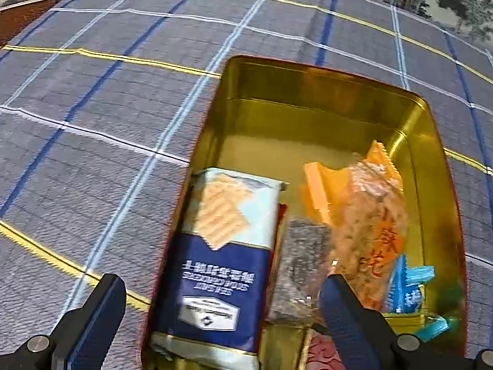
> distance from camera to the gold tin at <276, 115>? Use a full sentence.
From the viewpoint of this photo, the gold tin at <276, 115> is 27.4 cm away.
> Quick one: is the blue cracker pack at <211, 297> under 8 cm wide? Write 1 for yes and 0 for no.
1
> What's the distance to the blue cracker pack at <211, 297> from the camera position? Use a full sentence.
Seen from the camera, the blue cracker pack at <211, 297> lies at a depth of 16.3 cm.
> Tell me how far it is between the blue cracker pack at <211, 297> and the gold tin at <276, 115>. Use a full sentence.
The vector from the blue cracker pack at <211, 297> to the gold tin at <276, 115> has a length of 17.6 cm.
